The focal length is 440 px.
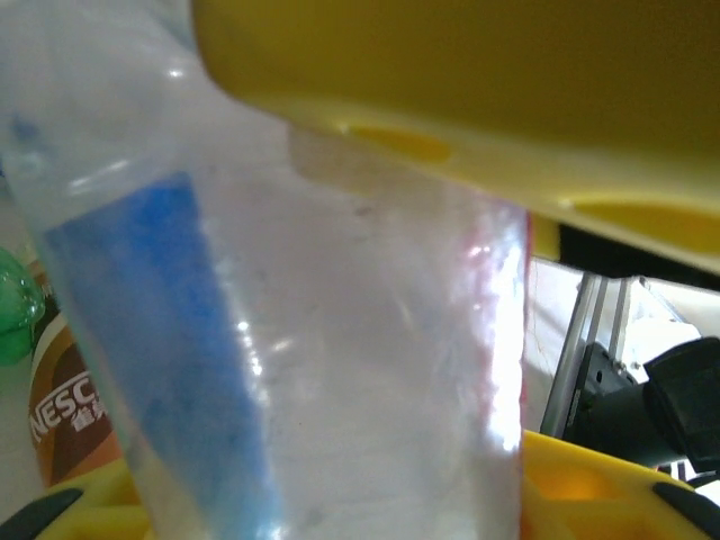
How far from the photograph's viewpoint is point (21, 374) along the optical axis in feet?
0.675

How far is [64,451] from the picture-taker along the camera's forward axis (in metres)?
0.161

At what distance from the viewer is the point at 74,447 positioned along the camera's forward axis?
0.160 metres

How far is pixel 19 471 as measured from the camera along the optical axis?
18.8cm

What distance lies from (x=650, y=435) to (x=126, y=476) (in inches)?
14.77

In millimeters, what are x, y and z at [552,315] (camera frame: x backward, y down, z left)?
(-449, 47, -196)

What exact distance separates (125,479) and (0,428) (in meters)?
0.182

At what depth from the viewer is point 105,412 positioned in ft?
0.542

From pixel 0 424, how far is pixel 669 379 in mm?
395

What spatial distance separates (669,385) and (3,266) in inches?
15.39

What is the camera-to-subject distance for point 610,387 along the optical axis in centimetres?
42.5

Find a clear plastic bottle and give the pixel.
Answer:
(339, 372)

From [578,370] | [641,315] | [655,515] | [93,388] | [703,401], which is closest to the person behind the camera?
[655,515]

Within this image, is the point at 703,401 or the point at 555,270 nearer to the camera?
the point at 703,401

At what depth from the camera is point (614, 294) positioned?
1.761ft

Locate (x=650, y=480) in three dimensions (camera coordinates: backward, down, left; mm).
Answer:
(-62, 30, -41)

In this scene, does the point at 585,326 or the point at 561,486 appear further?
the point at 585,326

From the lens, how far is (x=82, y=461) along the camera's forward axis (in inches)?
6.24
